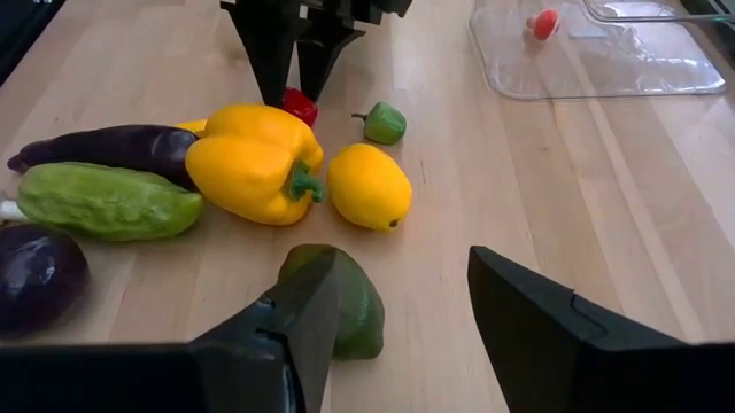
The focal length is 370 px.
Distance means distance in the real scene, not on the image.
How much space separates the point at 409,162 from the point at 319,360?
0.785 feet

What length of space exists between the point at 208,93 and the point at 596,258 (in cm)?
35.2

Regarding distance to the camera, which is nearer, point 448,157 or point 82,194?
point 82,194

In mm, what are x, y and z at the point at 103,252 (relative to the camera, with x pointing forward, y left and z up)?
(262, 185, -32)

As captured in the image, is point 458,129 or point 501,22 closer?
point 458,129

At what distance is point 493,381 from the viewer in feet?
0.717

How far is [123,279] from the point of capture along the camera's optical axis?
0.251 metres

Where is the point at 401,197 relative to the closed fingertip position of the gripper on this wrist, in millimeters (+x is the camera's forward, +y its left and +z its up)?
(136, -13, 25)

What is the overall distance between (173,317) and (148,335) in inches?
0.68

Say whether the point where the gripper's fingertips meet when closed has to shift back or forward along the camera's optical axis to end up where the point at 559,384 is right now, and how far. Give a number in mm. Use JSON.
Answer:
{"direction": "back", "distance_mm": 46}

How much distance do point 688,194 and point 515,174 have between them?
134 millimetres

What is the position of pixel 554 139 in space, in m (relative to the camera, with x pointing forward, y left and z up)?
(0.317, -0.162, 0.059)

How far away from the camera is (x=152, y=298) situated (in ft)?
0.803

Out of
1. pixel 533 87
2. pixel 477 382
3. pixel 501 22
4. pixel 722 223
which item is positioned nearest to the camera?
pixel 477 382

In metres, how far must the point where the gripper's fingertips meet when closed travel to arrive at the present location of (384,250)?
0.154

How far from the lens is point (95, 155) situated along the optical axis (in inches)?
10.58

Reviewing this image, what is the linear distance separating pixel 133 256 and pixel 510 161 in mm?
295

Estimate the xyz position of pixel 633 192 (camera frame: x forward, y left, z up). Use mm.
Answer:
(289, -210, 13)

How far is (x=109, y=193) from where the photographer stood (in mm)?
232

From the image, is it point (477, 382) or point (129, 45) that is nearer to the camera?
point (477, 382)

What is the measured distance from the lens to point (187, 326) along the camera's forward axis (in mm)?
235

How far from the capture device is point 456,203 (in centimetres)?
28.3

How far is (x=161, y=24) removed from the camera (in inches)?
15.98

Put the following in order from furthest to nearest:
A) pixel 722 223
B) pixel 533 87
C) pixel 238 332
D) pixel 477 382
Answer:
pixel 533 87, pixel 722 223, pixel 477 382, pixel 238 332

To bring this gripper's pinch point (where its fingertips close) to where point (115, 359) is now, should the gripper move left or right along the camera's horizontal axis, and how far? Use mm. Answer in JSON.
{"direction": "left", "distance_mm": 34}

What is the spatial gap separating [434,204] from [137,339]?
219 mm

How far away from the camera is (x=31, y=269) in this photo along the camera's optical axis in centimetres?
20.0
